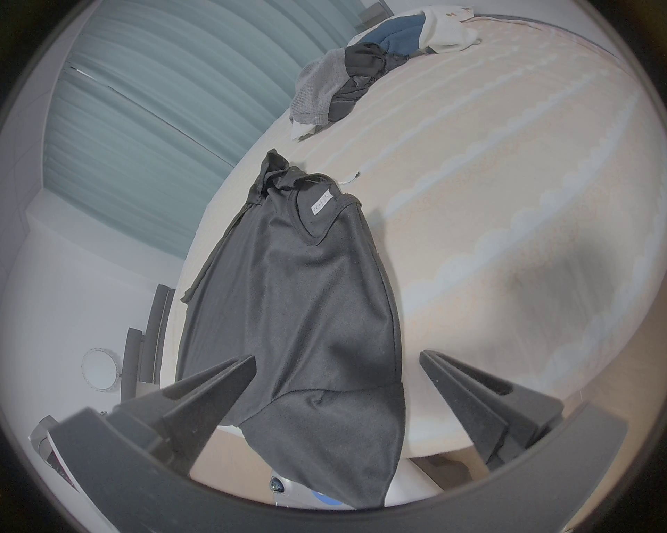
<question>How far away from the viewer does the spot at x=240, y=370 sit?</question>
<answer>It's roughly 7.6 centimeters from the lens.</answer>
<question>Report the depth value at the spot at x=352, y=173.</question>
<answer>19.6 centimeters from the camera.</answer>
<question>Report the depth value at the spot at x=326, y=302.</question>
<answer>Depth: 14.6 centimeters.</answer>
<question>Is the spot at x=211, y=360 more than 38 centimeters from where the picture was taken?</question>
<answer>no</answer>
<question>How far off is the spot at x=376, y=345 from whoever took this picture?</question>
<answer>10.6 centimeters from the camera.</answer>
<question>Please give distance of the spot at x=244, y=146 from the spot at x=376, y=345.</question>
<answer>Looks like 177.5 centimeters.</answer>
